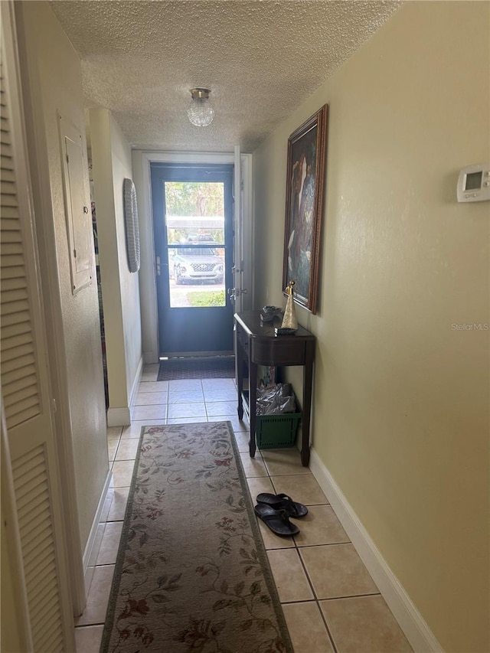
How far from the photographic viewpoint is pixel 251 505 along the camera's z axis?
2.26 meters

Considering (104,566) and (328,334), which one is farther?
(328,334)

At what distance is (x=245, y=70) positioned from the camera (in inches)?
79.0

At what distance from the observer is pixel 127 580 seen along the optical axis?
176 cm

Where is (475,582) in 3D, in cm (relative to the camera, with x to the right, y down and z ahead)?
(64, 71, 118)

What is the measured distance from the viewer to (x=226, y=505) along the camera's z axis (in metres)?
2.25

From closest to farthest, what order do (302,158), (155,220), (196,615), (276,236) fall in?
(196,615), (302,158), (276,236), (155,220)

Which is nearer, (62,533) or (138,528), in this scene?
(62,533)

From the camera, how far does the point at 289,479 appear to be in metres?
2.51

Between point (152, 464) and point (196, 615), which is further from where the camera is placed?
point (152, 464)

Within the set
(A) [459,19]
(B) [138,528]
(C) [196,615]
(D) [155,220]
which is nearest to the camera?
(A) [459,19]

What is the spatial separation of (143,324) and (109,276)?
66.0 inches

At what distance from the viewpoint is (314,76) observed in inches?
83.1

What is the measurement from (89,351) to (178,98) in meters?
1.54

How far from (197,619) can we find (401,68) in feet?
6.95

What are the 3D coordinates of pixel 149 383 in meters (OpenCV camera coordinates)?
(-0.92, 0.55, 4.08)

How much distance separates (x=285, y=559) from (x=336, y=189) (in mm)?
1751

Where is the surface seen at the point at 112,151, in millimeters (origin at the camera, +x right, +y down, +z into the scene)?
(-897, -1190, 2873)

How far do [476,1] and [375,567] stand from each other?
1.96 metres

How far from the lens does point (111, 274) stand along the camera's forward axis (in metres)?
2.93

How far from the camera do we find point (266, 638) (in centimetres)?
151

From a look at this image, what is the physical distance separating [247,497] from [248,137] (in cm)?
279

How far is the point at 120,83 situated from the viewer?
2215mm
